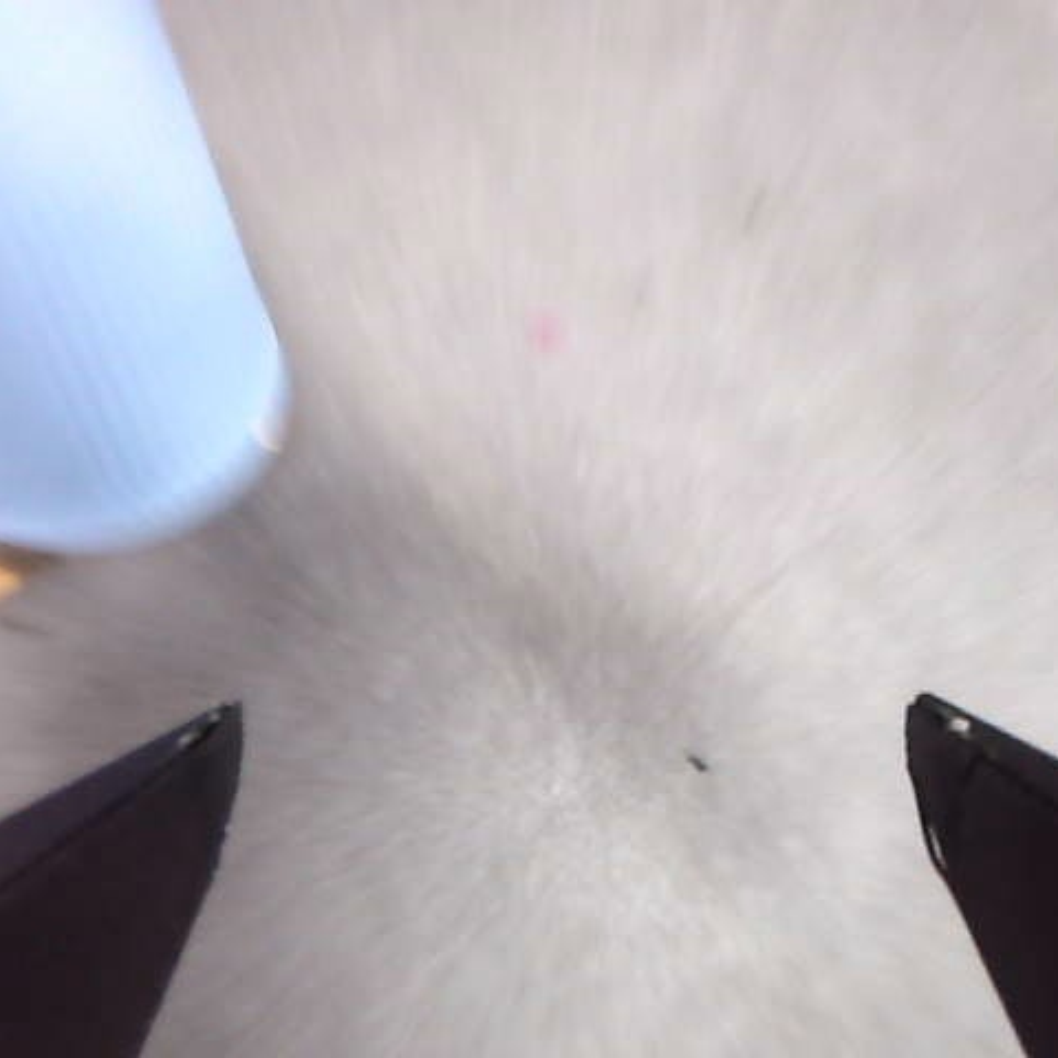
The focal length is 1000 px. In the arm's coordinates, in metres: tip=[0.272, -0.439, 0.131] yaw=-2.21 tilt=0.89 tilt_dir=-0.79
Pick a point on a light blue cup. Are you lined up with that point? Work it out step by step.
Light blue cup: pixel (71, 373)
Where the gripper would land if it went straight down: (486, 896)
Offset right in the picture: about -0.081 m
Offset up in the picture: about 0.062 m
Picture right, in the arm's axes = (cos(yaw), sin(yaw)) = (cos(-2.21), sin(-2.21)) = (-0.597, -0.803)
Picture up, in the arm's axes = (-sin(yaw), cos(yaw)) = (0.803, -0.597)
Move = offset right * picture right + offset up * picture up = -0.081 * (-0.597, -0.803) + 0.062 * (0.803, -0.597) = (0.098, 0.028) m
Goal = tip + move = (0.272, -0.439) + (0.098, 0.028) = (0.370, -0.411) m
Length of the move = sqrt(0.098^2 + 0.028^2) = 0.102 m
Lined up (within 0.02 m)? 0.102 >= 0.02, so no
